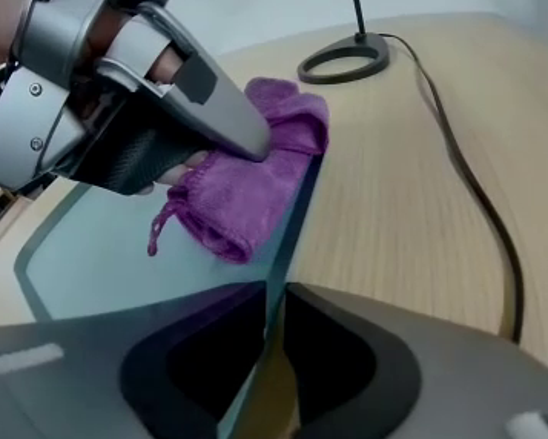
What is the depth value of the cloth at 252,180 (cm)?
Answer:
The camera is 13.2 cm from the cloth at 252,180.
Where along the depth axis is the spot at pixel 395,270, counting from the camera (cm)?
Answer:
Looks like 11.2 cm.
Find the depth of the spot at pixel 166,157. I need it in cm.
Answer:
Its depth is about 12.1 cm.
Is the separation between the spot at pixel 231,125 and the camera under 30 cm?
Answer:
yes
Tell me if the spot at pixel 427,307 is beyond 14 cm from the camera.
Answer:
no
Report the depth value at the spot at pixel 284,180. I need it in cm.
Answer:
I'd estimate 14.1 cm.
